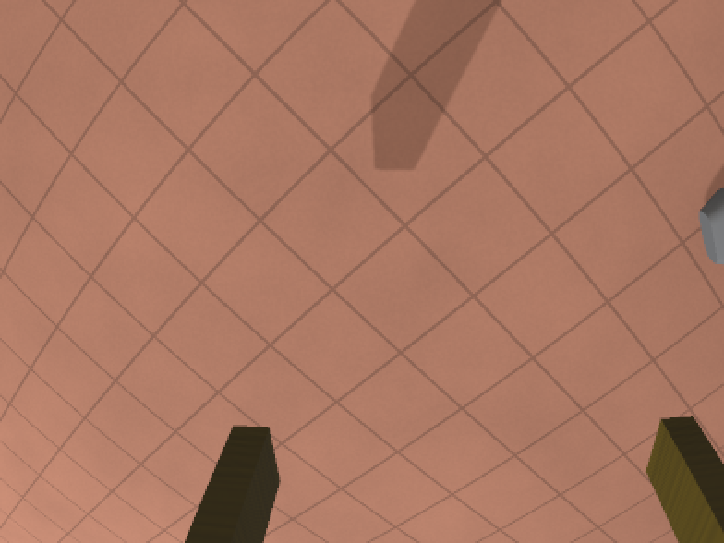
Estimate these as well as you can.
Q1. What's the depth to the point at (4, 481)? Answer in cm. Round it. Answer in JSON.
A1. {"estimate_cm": 18}

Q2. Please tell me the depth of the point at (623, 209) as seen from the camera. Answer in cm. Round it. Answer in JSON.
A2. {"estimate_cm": 11}

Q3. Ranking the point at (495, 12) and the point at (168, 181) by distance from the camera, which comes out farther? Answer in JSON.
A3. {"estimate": "point at (168, 181)"}

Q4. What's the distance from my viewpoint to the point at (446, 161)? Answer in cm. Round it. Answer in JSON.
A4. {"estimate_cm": 11}

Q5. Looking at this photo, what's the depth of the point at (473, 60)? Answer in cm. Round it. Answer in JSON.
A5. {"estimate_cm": 10}

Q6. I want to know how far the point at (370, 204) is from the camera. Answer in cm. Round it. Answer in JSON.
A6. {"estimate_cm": 12}

